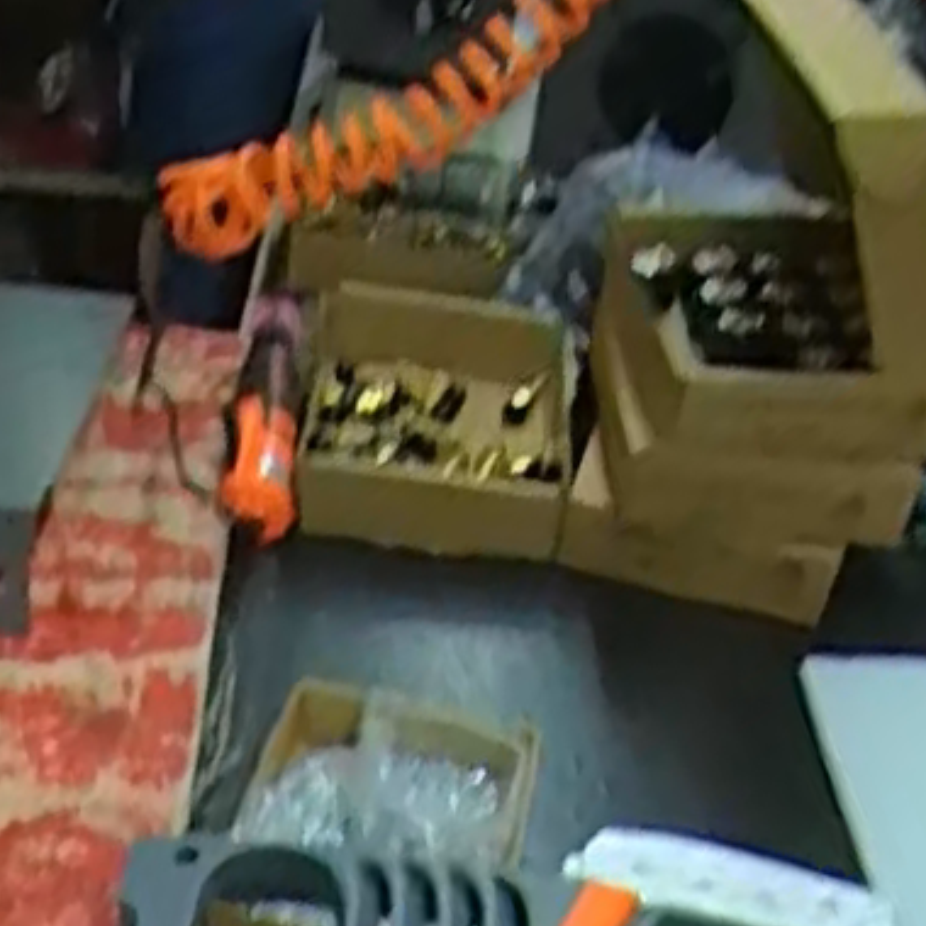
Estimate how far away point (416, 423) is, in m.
1.086
